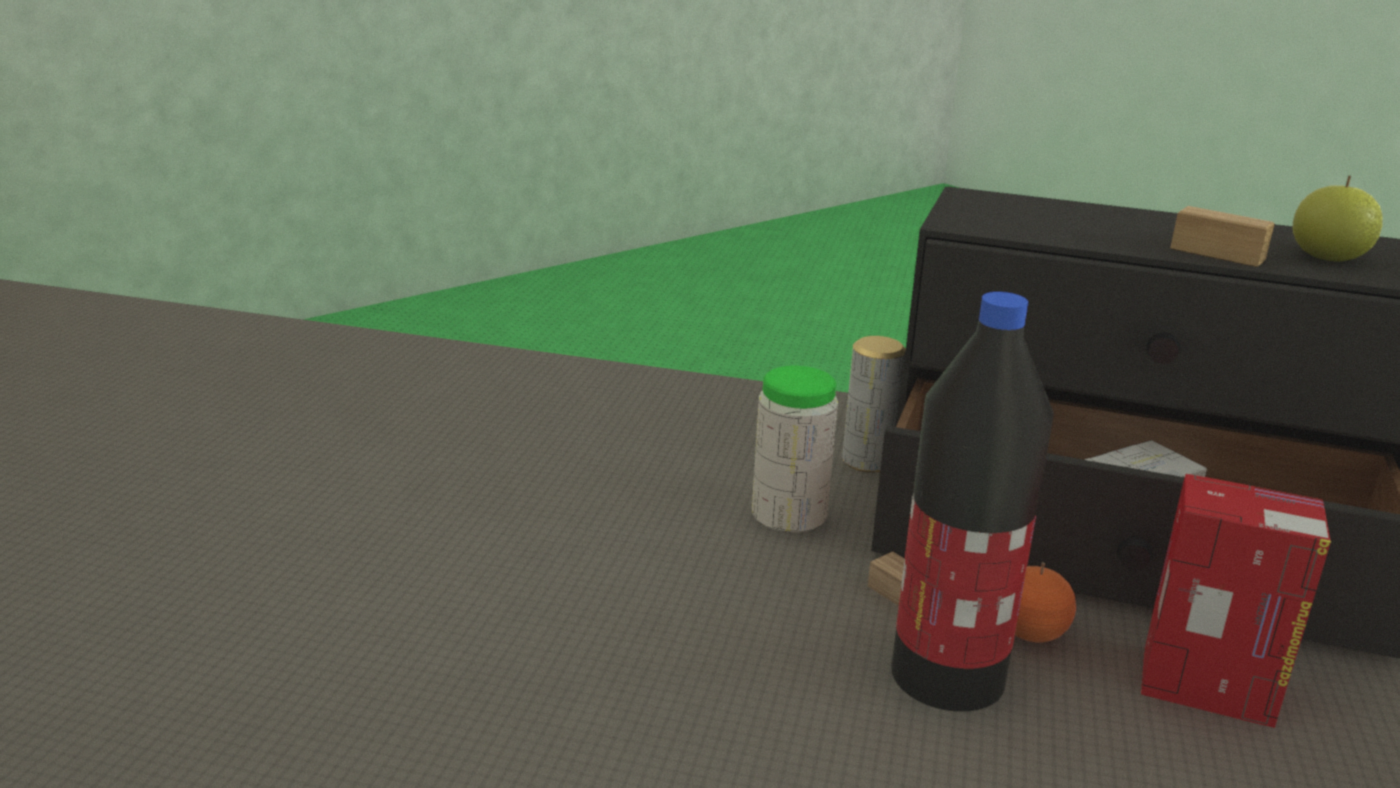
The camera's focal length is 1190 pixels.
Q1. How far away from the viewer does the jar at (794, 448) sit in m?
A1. 1.070 m.

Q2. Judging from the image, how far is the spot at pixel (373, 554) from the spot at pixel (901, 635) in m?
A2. 0.470 m.

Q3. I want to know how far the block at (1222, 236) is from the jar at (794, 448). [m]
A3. 0.416 m.

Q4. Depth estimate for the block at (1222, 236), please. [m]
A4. 1.038 m.

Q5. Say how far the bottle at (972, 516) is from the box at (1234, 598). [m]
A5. 0.210 m.

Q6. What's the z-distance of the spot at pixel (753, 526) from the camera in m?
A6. 1.123 m.

